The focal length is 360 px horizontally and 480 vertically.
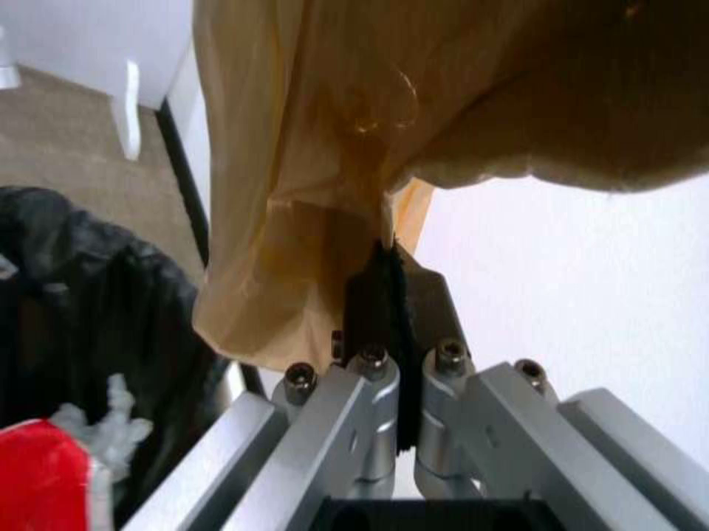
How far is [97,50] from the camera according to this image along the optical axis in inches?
30.03

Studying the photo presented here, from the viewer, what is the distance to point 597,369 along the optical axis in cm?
42.6

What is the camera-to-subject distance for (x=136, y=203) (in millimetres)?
777

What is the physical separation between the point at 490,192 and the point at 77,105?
2.808 feet

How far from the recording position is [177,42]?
85.2 centimetres

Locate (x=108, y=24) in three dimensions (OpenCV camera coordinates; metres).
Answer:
(-0.515, -0.382, 0.746)

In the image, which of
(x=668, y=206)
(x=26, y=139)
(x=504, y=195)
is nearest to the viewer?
(x=668, y=206)

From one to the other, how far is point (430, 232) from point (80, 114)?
0.770m

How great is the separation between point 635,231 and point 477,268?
179mm

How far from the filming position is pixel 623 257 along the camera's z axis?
0.411m

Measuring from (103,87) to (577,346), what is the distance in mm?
1004

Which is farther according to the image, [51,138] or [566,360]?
[51,138]

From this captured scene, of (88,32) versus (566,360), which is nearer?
(566,360)

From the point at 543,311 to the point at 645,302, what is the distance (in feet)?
0.340

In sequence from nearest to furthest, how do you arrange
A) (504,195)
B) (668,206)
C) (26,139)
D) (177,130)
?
(668,206), (504,195), (26,139), (177,130)

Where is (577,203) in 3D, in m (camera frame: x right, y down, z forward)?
(0.268, -0.058, 0.434)

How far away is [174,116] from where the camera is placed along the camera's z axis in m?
0.914

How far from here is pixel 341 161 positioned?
0.449 feet

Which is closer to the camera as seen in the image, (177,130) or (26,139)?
(26,139)

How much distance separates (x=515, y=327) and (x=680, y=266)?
0.577 feet

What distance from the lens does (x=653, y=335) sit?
0.397 metres

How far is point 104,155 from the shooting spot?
76.9 centimetres

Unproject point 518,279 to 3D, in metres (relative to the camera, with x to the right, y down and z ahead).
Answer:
(0.214, 0.012, 0.473)
